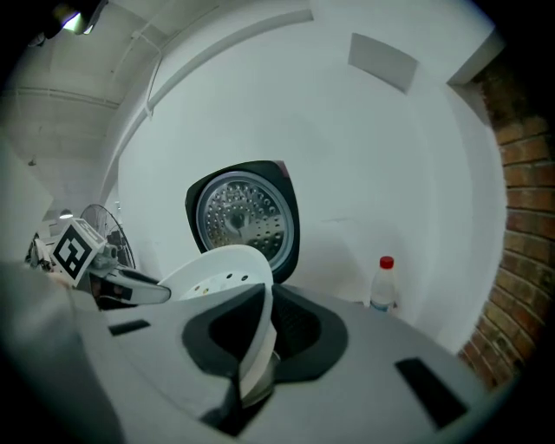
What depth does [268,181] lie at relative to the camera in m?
0.222

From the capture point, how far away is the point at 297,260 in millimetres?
240

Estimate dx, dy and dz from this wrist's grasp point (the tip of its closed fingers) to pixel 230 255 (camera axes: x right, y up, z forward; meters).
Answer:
(-0.047, 0.009, 0.055)

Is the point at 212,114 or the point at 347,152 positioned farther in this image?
the point at 212,114

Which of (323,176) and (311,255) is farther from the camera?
(311,255)

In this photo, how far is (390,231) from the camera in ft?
1.060

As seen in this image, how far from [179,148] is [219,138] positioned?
27.5 centimetres

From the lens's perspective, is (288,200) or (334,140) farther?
(334,140)

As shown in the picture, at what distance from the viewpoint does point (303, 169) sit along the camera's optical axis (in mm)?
386

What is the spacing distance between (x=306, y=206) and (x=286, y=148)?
7.87 inches

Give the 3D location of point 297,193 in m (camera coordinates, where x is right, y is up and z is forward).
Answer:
(0.081, 0.087, 0.403)

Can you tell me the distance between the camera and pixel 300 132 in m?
0.369

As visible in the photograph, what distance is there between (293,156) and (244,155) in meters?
0.176

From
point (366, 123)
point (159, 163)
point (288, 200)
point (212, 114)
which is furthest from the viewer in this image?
point (159, 163)

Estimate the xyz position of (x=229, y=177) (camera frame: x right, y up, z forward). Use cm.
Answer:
(-8.4, 8.7, 24.4)

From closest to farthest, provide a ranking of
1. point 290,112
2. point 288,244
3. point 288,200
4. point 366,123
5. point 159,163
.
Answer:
point 288,200, point 288,244, point 366,123, point 290,112, point 159,163

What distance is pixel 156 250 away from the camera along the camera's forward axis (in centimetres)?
73.7

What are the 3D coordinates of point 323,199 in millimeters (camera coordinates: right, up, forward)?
(157, 66, 380)

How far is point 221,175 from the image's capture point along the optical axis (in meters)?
0.245

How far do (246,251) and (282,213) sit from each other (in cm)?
11.3

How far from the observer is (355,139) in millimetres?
321

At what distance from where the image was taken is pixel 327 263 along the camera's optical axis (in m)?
0.400

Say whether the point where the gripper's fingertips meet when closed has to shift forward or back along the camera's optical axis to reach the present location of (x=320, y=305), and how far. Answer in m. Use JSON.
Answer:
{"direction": "back", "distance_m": 0.038}

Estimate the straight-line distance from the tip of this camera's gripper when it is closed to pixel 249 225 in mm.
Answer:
173

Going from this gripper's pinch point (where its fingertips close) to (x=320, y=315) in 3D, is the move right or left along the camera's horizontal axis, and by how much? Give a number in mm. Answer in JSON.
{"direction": "right", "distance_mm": 33}

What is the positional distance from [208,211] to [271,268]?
0.192 metres

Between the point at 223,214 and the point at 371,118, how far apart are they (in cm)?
52.3
